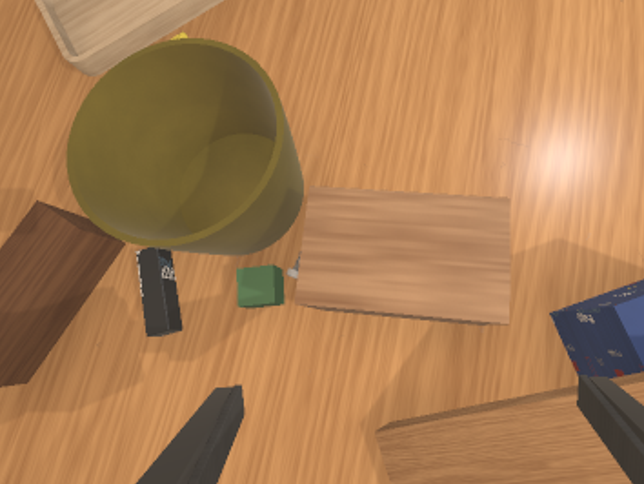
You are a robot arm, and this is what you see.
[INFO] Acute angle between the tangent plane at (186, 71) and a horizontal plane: 84°
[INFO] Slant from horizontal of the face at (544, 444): 38°
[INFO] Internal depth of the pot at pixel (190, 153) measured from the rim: 4in
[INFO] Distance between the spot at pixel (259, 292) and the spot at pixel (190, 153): 6in
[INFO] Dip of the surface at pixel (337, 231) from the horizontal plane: 0°
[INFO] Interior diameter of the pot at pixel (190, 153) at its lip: 5in
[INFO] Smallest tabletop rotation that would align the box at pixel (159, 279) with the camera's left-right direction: 76°
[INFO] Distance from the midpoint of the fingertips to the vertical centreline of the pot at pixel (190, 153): 8in
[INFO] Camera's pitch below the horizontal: 75°
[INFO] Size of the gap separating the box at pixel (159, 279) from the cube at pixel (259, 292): 2in
